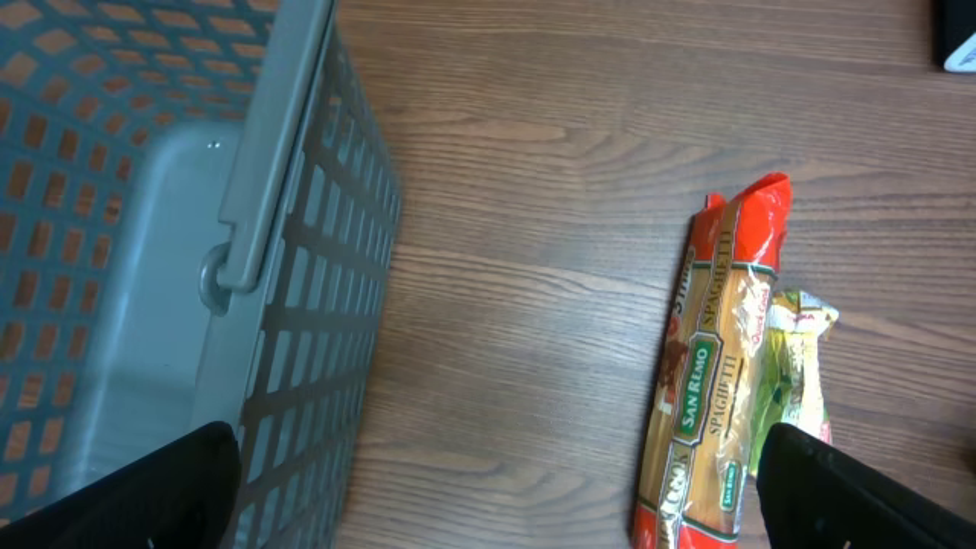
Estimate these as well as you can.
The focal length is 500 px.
**Question:** does the gripper need to shift left to line up with the green packet
(yes/no)
**Answer:** No.

**Question:** From the fingertips, how far forward (along the gripper axis) is the green packet (mm)? No need to be exact. Tell me briefly.
**Answer:** Something like 225 mm.

**Question:** distance from fingertips to the grey basket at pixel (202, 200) (mm)? No need to be exact. Answer in a sentence.
**Answer:** The grey basket is 446 mm away.

